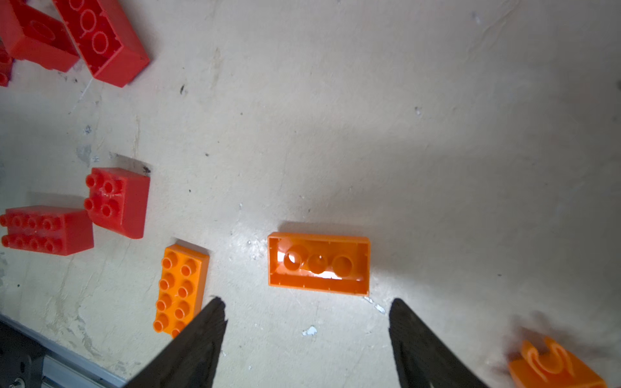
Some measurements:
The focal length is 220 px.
(1) What distance is the upside-down orange brick @ <319, 264> from the camera at? Round it.
Solution: About 14 centimeters.
(2) How distant is the upside-down orange brick @ <319, 264> from point <522, 285>? Round it.
Solution: About 12 centimeters.
(3) What's the camera depth reading for point <408, 71>? Round it.
Solution: About 13 centimeters.
(4) Measured from the camera, is point <70, 175> farther than point <525, 351>? (Y/N)
Solution: Y.
(5) Depth reading at point <522, 285>? Round it.
Solution: About 13 centimeters.
